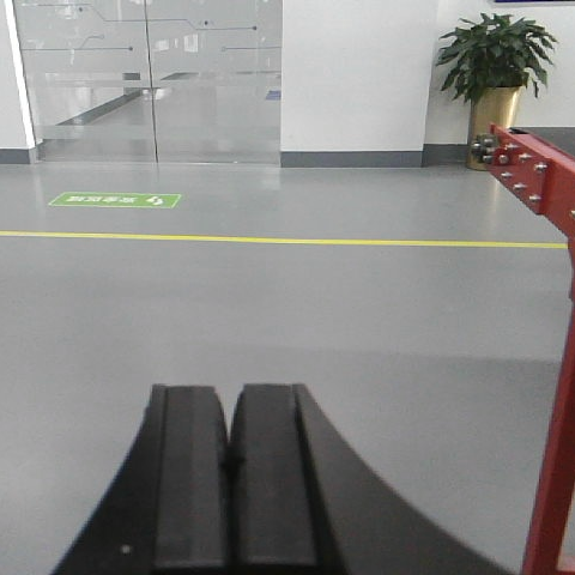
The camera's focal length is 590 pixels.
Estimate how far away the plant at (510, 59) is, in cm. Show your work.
Physical size ≈ 70.5 cm
Edge pixels: (439, 56), (551, 61)
Apparent size = √((551 - 439)² + (61 - 56)²) = 112 px
Distance = focal length · physical size / apparent size = 590 · 70.5 / 112 = 371.4 cm
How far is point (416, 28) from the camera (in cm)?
362.6
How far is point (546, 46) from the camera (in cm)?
357.7
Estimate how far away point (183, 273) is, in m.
2.431
